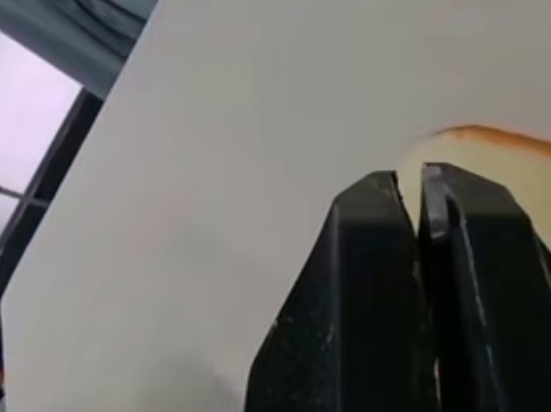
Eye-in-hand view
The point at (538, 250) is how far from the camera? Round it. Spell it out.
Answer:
seven centimetres
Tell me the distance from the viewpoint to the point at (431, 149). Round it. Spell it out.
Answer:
eighteen centimetres
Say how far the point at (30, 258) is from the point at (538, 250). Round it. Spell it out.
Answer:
fifty-eight centimetres
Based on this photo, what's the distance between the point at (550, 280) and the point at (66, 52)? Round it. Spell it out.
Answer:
one hundred fifteen centimetres
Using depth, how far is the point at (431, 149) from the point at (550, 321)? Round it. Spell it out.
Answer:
twelve centimetres
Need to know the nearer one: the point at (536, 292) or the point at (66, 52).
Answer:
the point at (536, 292)
